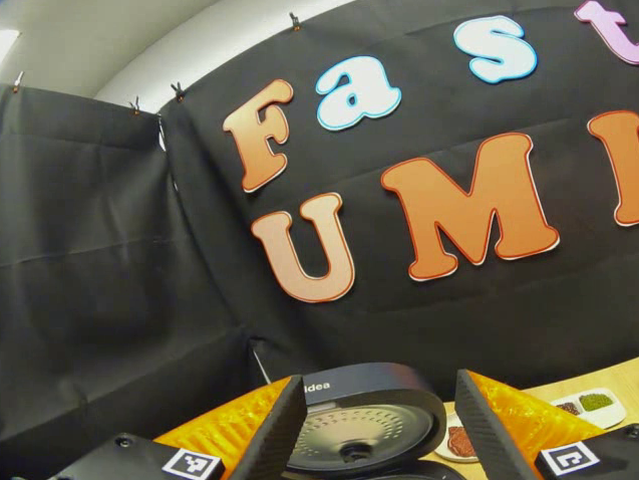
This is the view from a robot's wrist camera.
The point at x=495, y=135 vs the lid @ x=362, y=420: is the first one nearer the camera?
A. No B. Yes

A

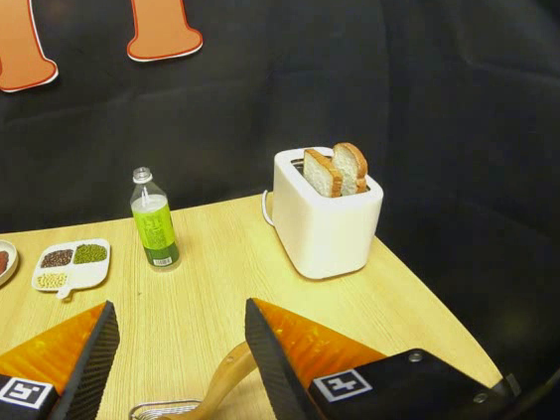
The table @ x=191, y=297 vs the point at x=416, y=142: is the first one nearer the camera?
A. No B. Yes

B

